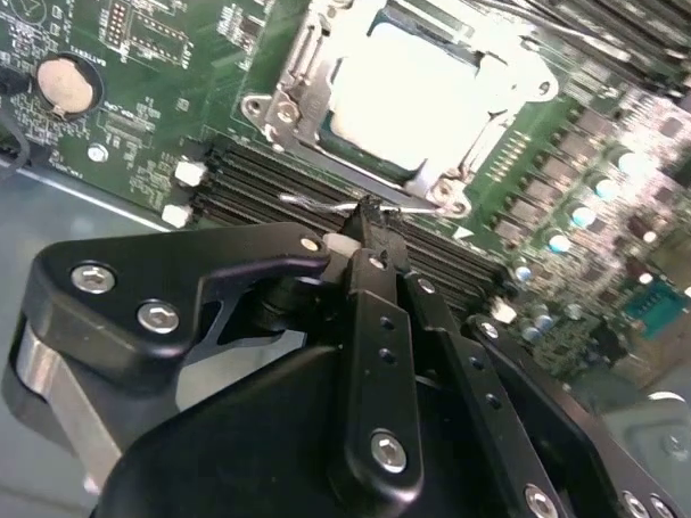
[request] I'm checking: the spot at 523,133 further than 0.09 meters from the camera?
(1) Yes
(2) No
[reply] (1)
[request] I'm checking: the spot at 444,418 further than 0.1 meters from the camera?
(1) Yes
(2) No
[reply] (2)
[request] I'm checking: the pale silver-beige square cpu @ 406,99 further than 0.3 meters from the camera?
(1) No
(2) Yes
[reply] (1)
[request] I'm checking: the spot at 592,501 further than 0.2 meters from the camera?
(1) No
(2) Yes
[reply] (1)
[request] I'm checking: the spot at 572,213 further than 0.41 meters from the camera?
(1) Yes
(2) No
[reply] (2)
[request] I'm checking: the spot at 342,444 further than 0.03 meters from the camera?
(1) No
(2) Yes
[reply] (2)
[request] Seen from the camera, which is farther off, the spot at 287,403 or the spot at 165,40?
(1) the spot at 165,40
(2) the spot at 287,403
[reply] (1)
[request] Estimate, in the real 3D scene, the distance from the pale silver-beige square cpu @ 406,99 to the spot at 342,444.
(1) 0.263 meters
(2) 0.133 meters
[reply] (2)
